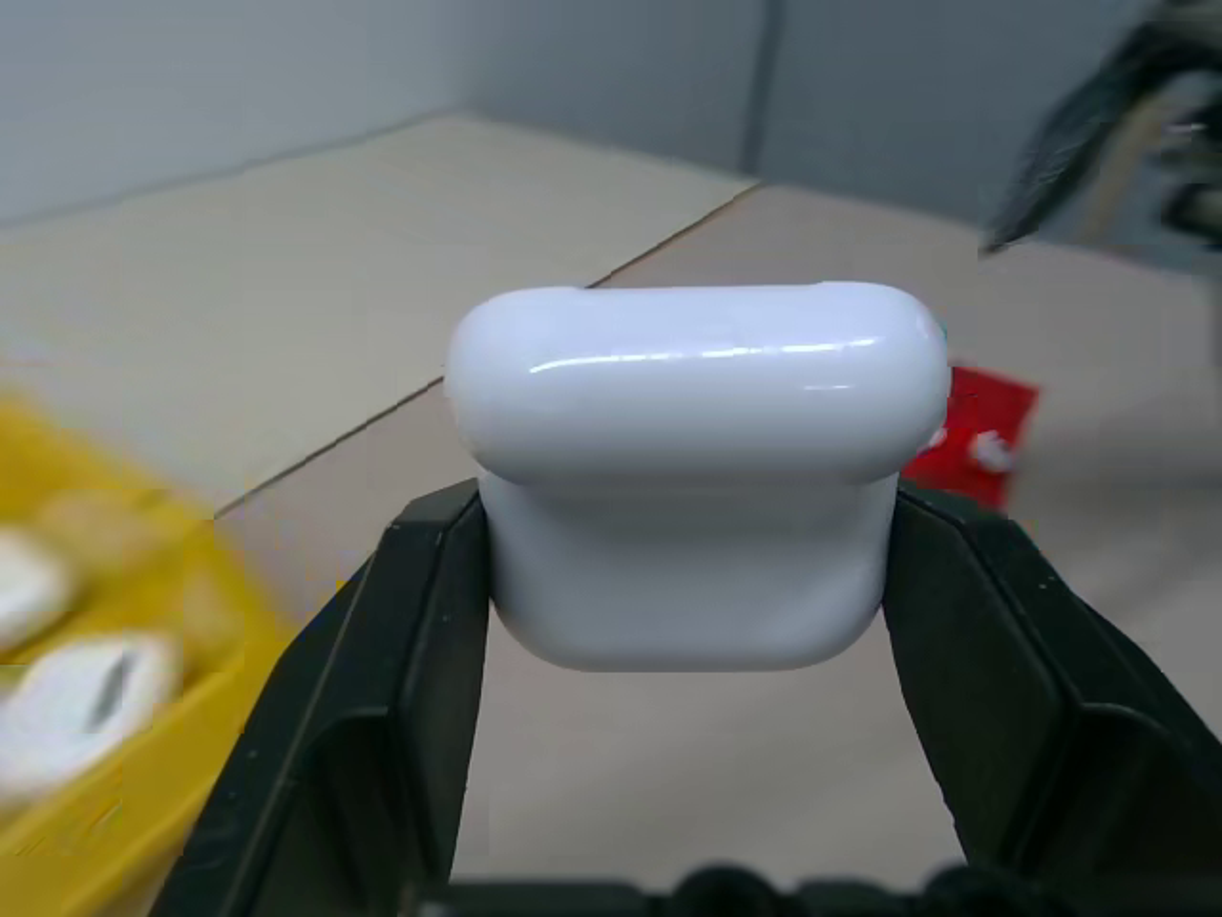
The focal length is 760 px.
width of the white case at 697,469 in scene (centimeters): 4.6
farther of the white case at 697,469 and the bin at 96,767: bin
